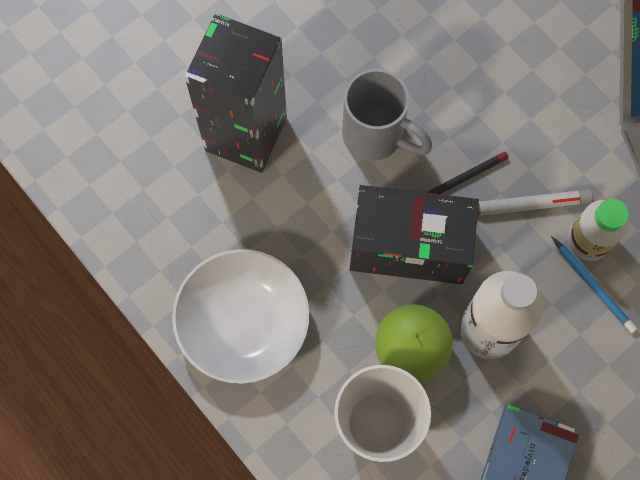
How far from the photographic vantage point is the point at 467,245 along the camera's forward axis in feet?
3.47

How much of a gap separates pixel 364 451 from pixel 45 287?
960mm

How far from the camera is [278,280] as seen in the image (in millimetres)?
1111

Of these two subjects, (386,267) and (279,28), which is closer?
(386,267)

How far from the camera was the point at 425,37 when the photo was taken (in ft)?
3.96

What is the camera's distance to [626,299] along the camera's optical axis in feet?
3.69

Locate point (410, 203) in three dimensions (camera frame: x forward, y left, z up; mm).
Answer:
(1069, -90, 36)

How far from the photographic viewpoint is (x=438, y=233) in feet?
3.48

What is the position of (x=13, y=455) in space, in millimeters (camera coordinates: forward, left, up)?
(1757, 500, -351)

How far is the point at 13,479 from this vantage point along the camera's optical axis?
1747 millimetres

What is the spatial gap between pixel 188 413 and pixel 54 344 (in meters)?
0.26

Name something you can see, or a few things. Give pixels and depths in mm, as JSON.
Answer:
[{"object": "mug", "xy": [379, 108], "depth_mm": 1179}, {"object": "marker", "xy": [535, 202], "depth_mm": 1138}]

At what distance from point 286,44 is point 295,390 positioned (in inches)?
15.22

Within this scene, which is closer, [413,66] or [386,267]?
[386,267]

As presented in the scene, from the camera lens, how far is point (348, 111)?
1.08 metres

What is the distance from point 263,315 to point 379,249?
14.8 cm

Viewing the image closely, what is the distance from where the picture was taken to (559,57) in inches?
47.27

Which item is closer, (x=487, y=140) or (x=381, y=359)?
(x=381, y=359)
